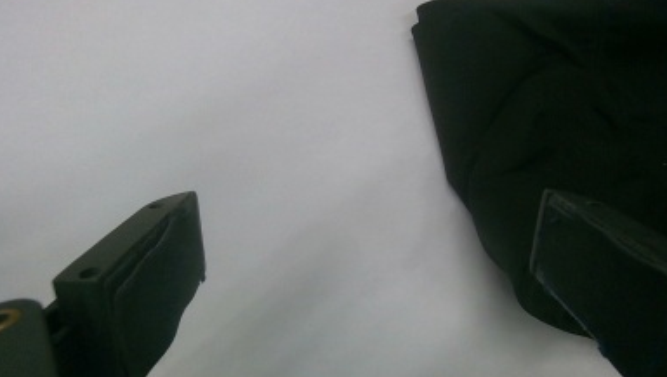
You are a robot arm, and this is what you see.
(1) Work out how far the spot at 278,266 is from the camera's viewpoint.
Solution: 158 millimeters
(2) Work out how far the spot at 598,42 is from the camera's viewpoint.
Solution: 229 millimeters
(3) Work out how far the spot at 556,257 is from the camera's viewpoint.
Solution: 84 millimeters
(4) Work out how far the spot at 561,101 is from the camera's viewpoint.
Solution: 205 millimeters
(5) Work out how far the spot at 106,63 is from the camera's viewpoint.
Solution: 201 millimeters
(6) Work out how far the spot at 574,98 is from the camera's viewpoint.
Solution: 208 millimeters
